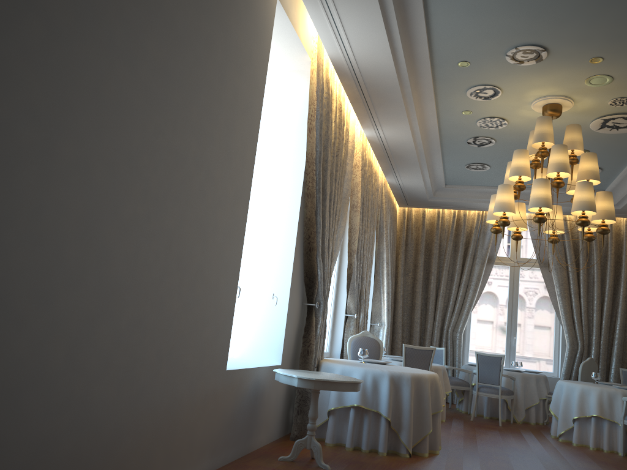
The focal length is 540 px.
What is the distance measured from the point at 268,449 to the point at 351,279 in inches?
136

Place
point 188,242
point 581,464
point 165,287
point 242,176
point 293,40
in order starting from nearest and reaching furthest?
point 165,287 < point 188,242 < point 242,176 < point 293,40 < point 581,464

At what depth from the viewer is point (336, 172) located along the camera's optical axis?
6.70m

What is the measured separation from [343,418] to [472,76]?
4.19 metres

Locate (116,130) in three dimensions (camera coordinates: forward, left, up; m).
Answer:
(2.83, 1.03, 0.55)

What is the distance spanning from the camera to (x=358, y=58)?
581 centimetres

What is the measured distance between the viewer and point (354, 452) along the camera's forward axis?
5.45m

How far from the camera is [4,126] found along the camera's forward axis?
2163 mm

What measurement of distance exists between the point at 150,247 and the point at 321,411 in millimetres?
3376

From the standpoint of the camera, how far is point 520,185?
6491 mm

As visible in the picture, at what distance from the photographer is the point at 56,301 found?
2492 mm

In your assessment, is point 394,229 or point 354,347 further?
point 394,229

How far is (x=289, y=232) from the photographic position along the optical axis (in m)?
5.89

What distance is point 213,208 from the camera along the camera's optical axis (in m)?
3.95

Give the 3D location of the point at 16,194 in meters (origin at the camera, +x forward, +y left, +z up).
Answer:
(2.24, 1.23, 0.17)

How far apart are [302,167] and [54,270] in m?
3.79

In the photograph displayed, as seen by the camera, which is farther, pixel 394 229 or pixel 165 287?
pixel 394 229

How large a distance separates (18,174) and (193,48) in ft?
5.46

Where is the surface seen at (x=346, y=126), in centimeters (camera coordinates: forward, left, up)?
(729, -45, 145)

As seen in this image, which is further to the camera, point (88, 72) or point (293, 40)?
point (293, 40)

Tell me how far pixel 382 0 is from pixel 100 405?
13.1 ft

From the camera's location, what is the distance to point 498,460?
19.3ft

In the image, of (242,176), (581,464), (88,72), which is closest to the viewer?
(88,72)
